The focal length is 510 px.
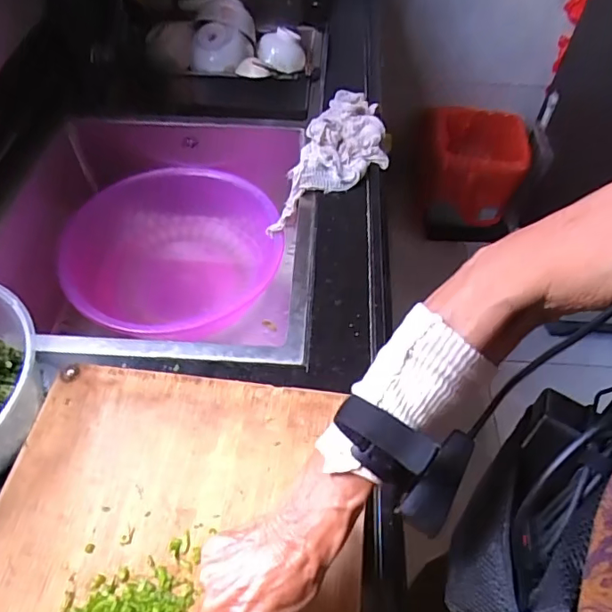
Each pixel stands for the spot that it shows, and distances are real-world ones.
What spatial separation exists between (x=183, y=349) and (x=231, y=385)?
89 mm

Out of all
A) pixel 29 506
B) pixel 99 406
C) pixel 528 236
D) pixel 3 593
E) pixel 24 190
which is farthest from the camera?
pixel 24 190

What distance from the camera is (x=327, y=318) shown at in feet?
2.00

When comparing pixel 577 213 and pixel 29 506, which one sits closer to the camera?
pixel 577 213

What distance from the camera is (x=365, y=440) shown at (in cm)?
32.1

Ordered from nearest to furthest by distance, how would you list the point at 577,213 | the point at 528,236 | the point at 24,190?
the point at 577,213
the point at 528,236
the point at 24,190

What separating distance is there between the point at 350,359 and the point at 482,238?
1.45 m

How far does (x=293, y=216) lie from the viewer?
0.80 meters

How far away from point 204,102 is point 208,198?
260 mm

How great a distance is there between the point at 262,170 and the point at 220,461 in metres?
0.64

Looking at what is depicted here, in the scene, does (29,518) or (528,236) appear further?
(29,518)

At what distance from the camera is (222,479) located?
0.47 m

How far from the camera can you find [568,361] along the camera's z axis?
590 mm

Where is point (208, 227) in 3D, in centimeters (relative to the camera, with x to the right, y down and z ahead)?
(-19.0, -15.2, 98.7)

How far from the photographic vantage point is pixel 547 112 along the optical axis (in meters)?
1.74

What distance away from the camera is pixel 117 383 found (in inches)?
20.85

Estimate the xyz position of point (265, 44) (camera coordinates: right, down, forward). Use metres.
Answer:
(-0.081, -0.532, 1.035)

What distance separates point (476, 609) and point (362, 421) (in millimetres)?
170

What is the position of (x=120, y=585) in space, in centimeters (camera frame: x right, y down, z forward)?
(-15.1, 22.8, 41.3)

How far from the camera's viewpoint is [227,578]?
0.33 meters

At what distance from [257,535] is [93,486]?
19.9 cm

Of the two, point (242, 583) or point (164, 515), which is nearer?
point (242, 583)

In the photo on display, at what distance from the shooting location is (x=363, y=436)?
1.056ft
